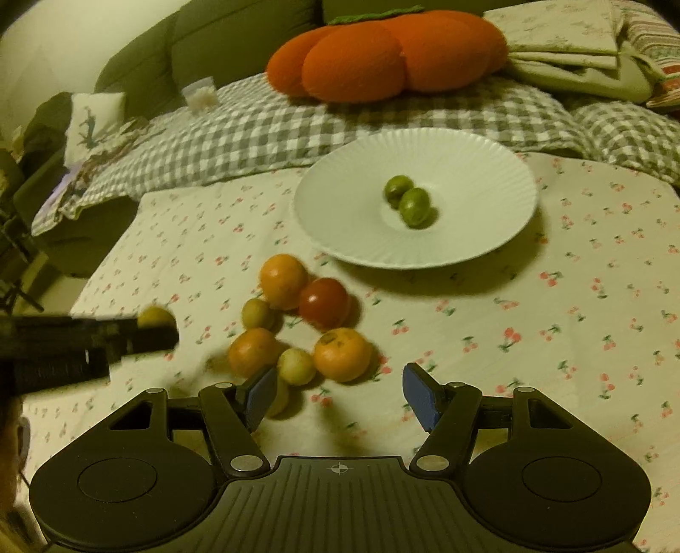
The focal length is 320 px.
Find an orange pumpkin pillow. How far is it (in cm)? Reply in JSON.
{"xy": [382, 51], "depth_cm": 27.8}
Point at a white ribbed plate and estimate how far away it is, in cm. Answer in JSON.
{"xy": [467, 169], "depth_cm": 27.4}
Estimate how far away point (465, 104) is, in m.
0.318
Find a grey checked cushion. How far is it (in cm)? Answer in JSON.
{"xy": [340, 119], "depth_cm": 35.8}
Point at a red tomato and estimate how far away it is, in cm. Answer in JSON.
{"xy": [324, 303], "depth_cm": 21.1}
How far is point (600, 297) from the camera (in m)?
0.179
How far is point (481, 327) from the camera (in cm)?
19.4
